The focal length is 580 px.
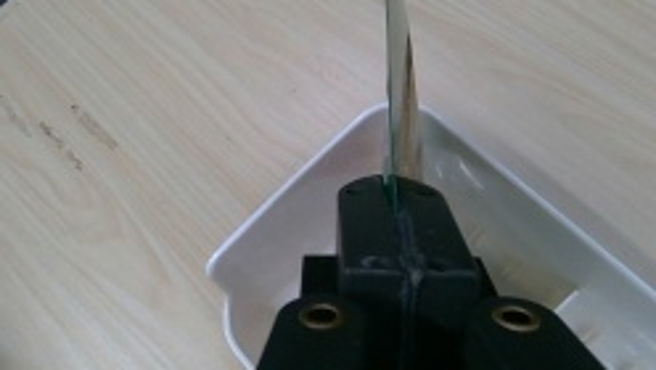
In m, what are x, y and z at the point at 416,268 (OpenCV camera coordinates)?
(0.012, 0.011, 0.079)

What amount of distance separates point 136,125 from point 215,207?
0.084 metres

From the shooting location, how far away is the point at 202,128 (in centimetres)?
37.5

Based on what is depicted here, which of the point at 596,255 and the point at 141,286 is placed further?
the point at 141,286

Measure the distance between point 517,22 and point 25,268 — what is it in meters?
0.349

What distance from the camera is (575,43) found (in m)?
0.354

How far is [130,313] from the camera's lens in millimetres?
342

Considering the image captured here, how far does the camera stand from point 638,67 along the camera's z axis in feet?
1.126

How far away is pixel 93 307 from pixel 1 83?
18.7 centimetres

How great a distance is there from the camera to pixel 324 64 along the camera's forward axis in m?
0.377

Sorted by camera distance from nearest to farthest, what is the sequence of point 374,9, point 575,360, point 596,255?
point 575,360 → point 596,255 → point 374,9

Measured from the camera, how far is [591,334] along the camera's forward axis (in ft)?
0.944

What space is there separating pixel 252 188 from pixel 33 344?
16.2 centimetres

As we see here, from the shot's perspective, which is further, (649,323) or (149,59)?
(149,59)

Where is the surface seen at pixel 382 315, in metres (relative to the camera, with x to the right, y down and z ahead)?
(0.007, 0.018, 0.080)

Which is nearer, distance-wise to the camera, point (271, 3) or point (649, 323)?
point (649, 323)

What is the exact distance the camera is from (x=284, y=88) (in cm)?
37.6

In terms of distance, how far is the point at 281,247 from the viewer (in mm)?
287

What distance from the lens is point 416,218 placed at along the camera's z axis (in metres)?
0.095

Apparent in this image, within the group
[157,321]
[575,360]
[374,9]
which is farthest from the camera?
[374,9]

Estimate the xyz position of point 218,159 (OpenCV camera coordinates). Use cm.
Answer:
(-7.0, -1.6, 36.5)

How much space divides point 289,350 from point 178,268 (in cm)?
29.5

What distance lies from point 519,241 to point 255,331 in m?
0.143
